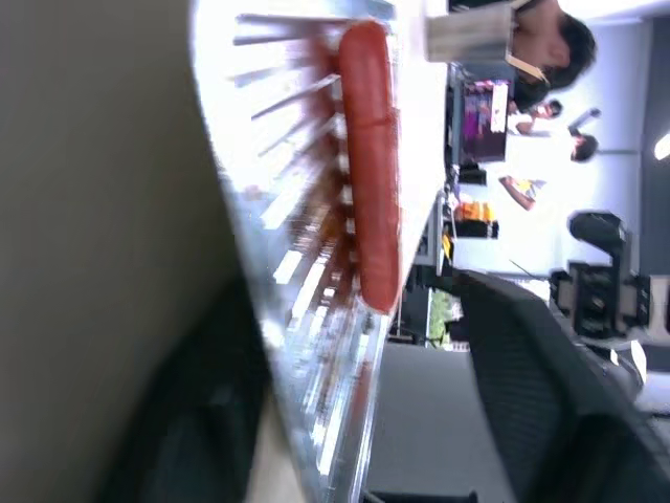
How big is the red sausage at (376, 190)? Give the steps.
Real size ≈ 9.5 cm
Endpoints: (360, 22), (388, 311)
Apparent size = √((388 - 360)² + (311 - 22)²) = 290 px
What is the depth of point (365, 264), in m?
0.14
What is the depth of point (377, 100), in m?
0.11
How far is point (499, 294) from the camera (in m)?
0.08
